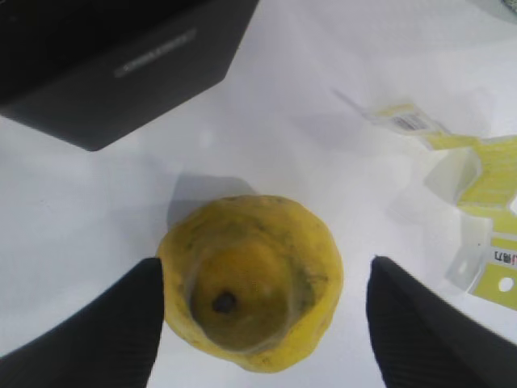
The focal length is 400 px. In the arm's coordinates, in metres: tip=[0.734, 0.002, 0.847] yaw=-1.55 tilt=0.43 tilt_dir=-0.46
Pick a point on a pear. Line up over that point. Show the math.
Pear: pixel (254, 283)
Where the gripper would land: (266, 285)
Offset right in the image ≈ -0.005 m
Offset up in the image ≈ 0.003 m
Image right, in the arm's axes = (cos(yaw), sin(yaw)) = (cos(-1.55), sin(-1.55)) = (0.021, -1.000)
Image up, in the arm's axes = (-sin(yaw), cos(yaw)) = (1.000, 0.021)
Move = offset right × image right + offset up × image up = -0.005 × (0.021, -1.000) + 0.003 × (1.000, 0.021) = (0.003, 0.005) m
Goal = tip + move = (0.734, 0.002) + (0.003, 0.005) = (0.737, 0.007) m
Distance to move = √(0.003² + 0.005²) = 0.006 m
Lined up already (within 0.02 m)? 0.006 < 0.02, so yes
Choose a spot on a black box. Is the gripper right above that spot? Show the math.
Black box: pixel (122, 65)
Where the gripper would land: (266, 285)
Offset right in the image ≈ -0.040 m
Offset up in the image ≈ 0.059 m
Image right, in the arm's axes = (cos(yaw), sin(yaw)) = (cos(-1.55), sin(-1.55)) = (0.021, -1.000)
Image up, in the arm's axes = (-sin(yaw), cos(yaw)) = (1.000, 0.021)
Move = offset right × image right + offset up × image up = -0.040 × (0.021, -1.000) + 0.059 × (1.000, 0.021) = (0.058, 0.041) m
Goal = tip + move = (0.734, 0.002) + (0.058, 0.041) = (0.792, 0.043) m
Distance to move = √(0.058² + 0.041²) = 0.071 m
Lined up (within 0.02 m)? 0.071 ≥ 0.02, so no
